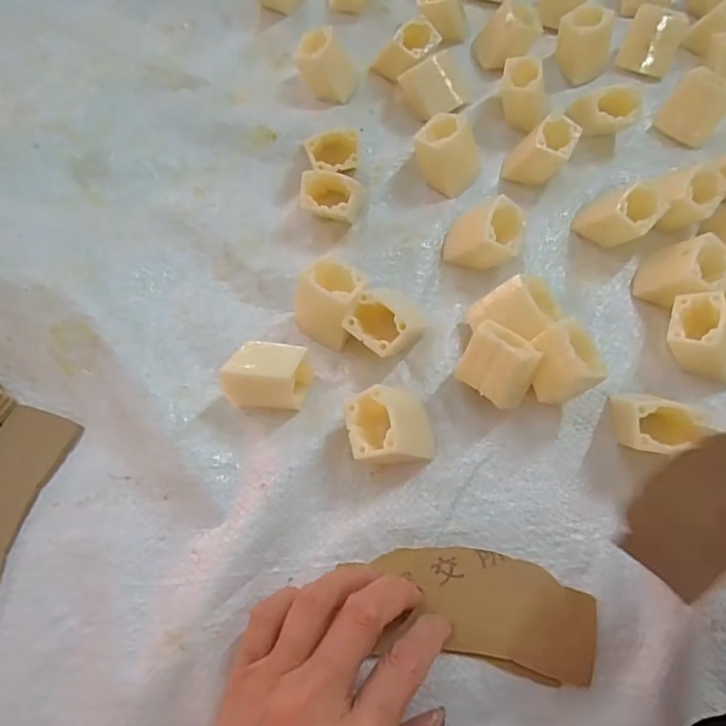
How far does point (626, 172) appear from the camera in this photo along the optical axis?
1.253ft

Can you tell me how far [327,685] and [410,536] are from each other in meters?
0.09

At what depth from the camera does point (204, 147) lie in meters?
0.39

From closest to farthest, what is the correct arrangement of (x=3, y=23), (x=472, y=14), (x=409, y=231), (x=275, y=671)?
(x=275, y=671) < (x=409, y=231) < (x=3, y=23) < (x=472, y=14)

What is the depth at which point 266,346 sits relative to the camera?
29.3 centimetres

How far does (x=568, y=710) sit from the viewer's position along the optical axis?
257 millimetres

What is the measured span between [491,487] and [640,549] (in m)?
0.07

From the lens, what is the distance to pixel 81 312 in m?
0.31

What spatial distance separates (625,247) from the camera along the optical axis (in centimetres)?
36.1

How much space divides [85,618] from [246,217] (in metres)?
0.25

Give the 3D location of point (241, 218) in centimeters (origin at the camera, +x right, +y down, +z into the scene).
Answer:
(-8.0, -9.5, 36.8)

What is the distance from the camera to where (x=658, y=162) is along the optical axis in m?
0.39

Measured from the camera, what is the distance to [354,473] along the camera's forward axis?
300 millimetres

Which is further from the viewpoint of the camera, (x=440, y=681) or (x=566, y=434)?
(x=566, y=434)

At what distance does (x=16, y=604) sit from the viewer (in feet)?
0.89

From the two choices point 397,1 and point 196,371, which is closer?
point 196,371

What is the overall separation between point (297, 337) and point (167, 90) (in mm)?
215

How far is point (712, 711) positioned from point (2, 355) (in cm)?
41.6

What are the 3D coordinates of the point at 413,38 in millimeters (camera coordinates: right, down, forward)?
(37, -235, 403)

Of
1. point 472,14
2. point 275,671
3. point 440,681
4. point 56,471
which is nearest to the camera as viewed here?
point 275,671

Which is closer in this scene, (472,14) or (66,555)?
(66,555)

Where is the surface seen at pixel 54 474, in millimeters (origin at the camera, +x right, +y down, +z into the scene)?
(-167, 61, 302)

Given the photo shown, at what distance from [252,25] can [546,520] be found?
17.44 inches
